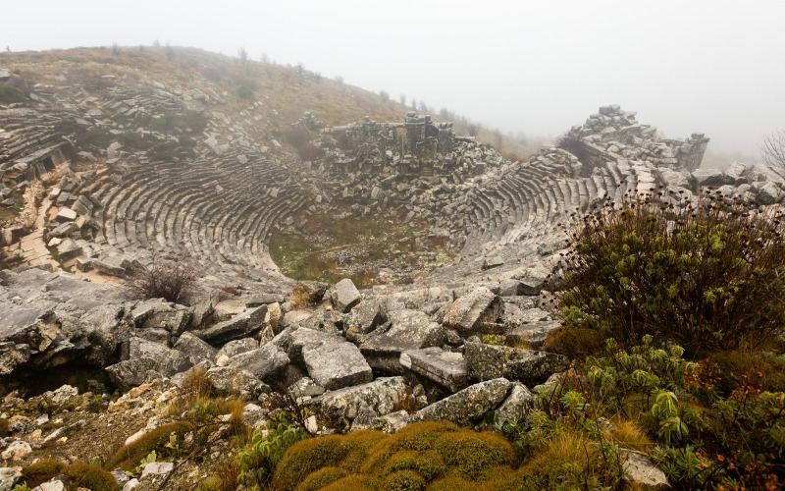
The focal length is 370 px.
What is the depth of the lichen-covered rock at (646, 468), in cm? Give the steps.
Edge pixels: (619, 449), (661, 488)
Real size: about 34.3 cm
Apparent size = sqrt((661 - 619)^2 + (488 - 449)^2) = 57 px
Distance = focal length * real size / apparent size = 370 * 34.3 / 57 = 222.6 cm
